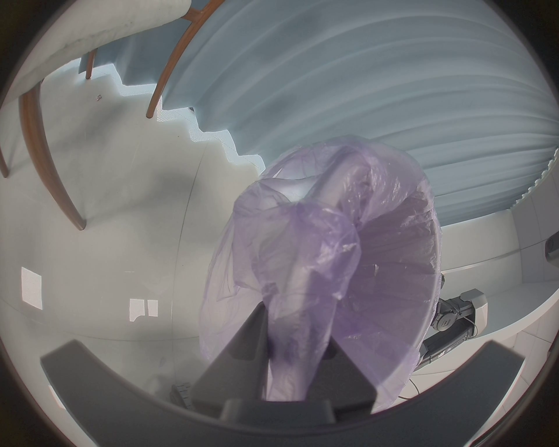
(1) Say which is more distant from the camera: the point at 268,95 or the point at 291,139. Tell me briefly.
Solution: The point at 291,139, by depth.
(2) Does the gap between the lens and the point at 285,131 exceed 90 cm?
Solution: No.
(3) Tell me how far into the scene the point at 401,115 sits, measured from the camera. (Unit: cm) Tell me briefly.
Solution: Estimated at 40.1 cm.
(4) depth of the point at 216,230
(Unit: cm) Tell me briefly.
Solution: Approximately 56.5 cm.
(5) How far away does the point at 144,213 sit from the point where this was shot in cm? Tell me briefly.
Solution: Close to 35.1 cm.
